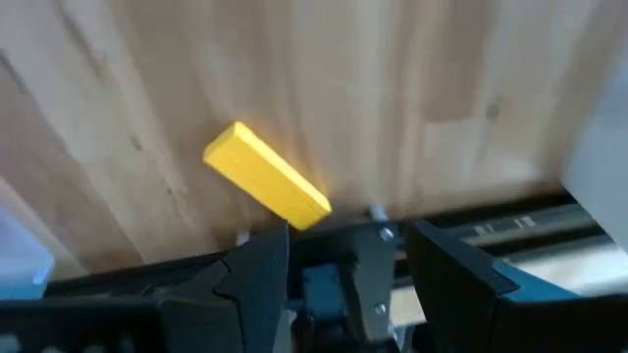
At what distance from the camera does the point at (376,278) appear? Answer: approx. 26.2 centimetres
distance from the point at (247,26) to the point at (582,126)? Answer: approx. 26.3 centimetres
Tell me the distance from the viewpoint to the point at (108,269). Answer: approx. 25.3 centimetres
